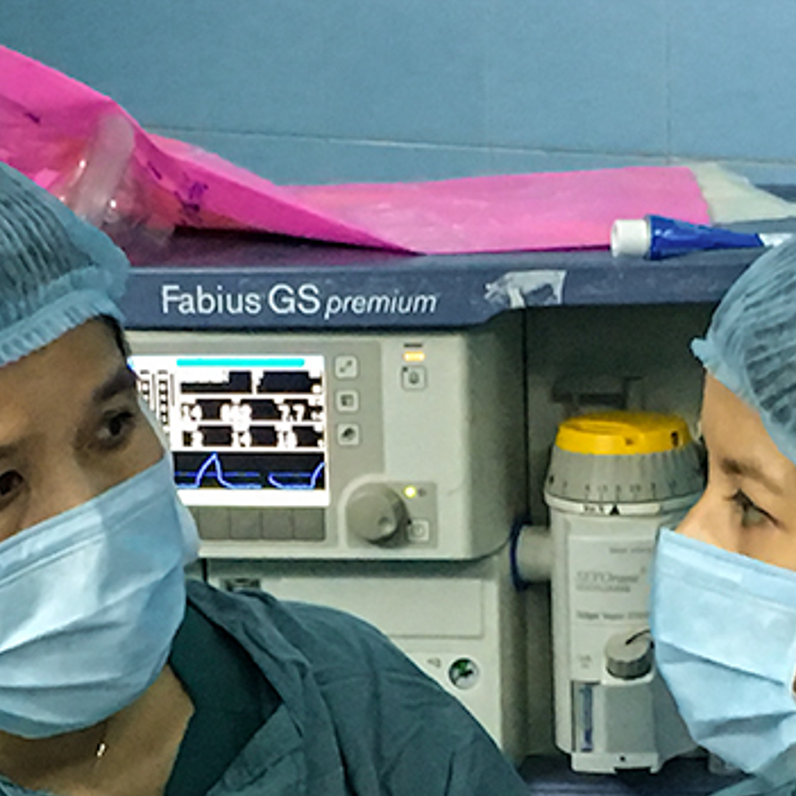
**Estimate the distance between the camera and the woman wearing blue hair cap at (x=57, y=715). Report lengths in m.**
1.63 m

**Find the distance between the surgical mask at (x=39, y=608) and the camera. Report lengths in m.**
1.61 m

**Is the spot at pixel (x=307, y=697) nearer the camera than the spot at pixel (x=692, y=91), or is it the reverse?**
the spot at pixel (x=307, y=697)

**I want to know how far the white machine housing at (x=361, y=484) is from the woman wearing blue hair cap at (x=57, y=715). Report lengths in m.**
0.49 m

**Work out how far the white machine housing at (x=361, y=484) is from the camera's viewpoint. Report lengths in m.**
2.08 m

